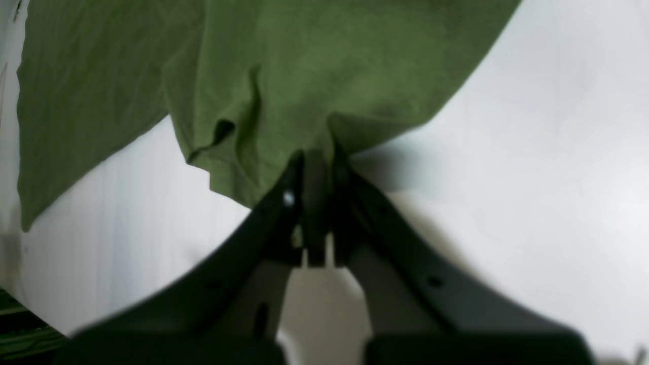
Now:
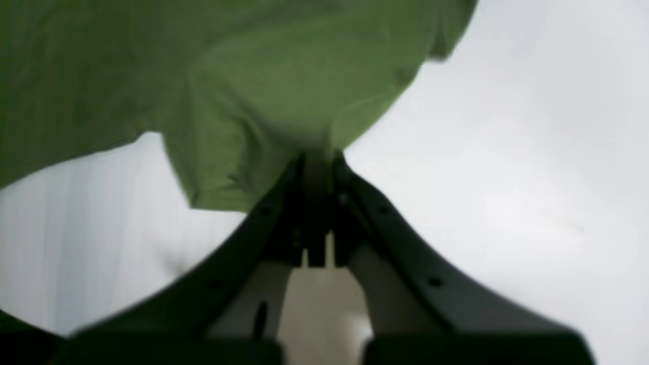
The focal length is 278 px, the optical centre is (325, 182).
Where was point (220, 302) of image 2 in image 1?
on the gripper
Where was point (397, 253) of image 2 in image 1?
on the gripper
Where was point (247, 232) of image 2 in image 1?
on the gripper
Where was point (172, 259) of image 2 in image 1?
hidden
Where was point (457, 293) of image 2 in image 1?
on the gripper
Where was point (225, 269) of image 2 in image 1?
on the gripper
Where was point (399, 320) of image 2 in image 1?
on the gripper
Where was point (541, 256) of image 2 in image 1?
out of view
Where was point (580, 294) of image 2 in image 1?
out of view
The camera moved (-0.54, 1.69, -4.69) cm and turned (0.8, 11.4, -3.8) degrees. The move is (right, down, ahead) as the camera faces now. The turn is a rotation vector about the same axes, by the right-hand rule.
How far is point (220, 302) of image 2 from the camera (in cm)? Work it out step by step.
Same point in image 1: it moves with the camera, so can't triangulate
Depth by eye ≈ 5.3 cm
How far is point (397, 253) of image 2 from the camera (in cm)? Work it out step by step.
Same point in image 1: it moves with the camera, so can't triangulate
Depth by eye ≈ 6.5 cm
